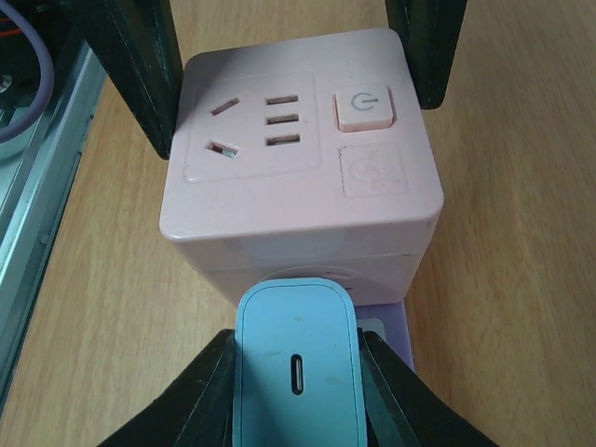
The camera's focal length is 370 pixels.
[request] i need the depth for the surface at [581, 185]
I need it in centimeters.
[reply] 16.2 centimeters
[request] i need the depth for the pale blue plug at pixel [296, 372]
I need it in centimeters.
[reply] 8.2 centimeters
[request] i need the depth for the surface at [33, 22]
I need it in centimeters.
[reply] 24.9 centimeters
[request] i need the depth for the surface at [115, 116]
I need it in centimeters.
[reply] 22.5 centimeters
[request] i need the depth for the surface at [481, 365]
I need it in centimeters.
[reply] 13.8 centimeters
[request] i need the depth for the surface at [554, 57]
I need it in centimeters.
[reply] 19.5 centimeters
